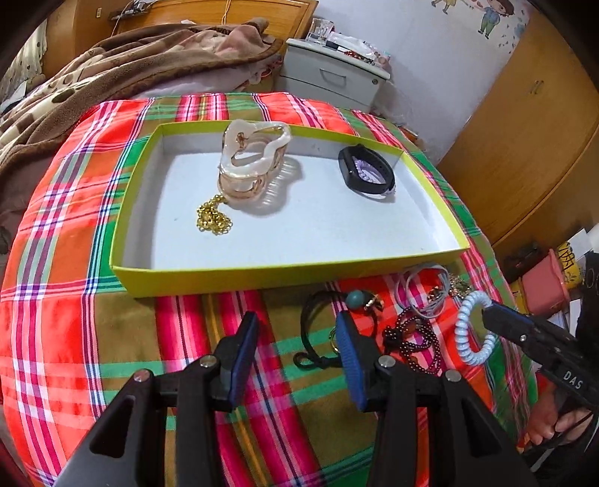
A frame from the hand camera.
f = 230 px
Distance of pixel (315, 241) from camera < 80 millimeters? (Y/N) N
Of pixel (340, 94) and the teal bead at pixel (354, 299), which lies nearer to the camera? The teal bead at pixel (354, 299)
Which has the larger depth value, pixel (311, 153) or pixel (247, 95)? Pixel (247, 95)
What's the distance from my viewpoint to pixel (380, 339) (mm)? 144 millimeters
So how far away from us is the yellow-walled box at pixel (285, 275) in this picture (mm)? 123 millimeters
